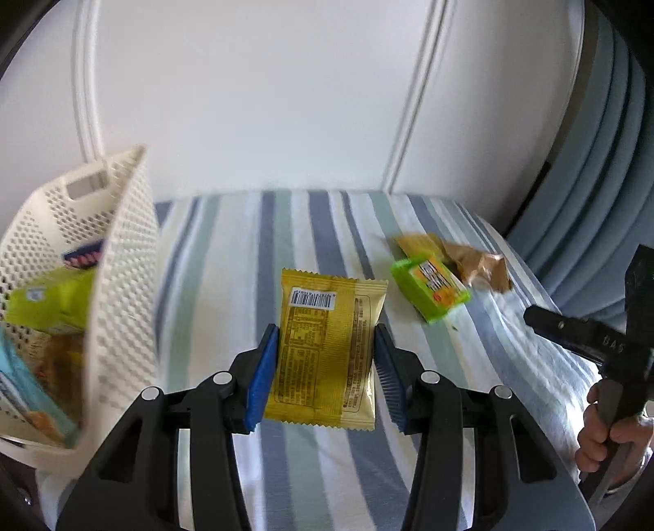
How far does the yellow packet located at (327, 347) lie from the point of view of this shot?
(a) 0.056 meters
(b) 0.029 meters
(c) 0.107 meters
(c) 0.107 meters

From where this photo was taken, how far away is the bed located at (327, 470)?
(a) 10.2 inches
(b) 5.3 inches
(b) 5.3 inches

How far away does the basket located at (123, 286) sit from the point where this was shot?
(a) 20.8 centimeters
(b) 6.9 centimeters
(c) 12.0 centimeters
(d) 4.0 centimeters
(c) 12.0 centimeters

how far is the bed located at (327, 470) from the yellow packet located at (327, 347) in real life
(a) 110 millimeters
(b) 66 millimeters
(a) 110 millimeters

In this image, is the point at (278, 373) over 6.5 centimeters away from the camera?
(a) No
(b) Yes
(b) Yes

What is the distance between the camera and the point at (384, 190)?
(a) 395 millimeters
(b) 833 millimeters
(a) 395 millimeters

